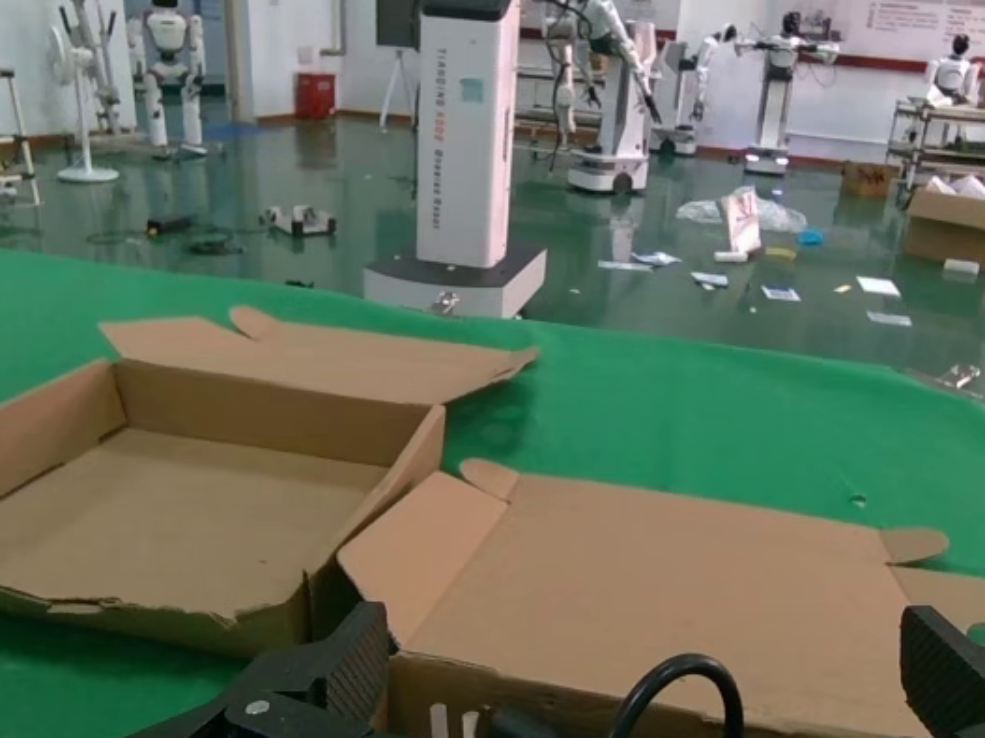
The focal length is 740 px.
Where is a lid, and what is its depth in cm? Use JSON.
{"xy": [328, 352], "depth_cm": 66.0}
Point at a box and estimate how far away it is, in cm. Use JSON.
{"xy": [178, 486], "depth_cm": 46.1}
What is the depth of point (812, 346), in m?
2.970
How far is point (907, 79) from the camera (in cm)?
632.7
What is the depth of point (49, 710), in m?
0.306
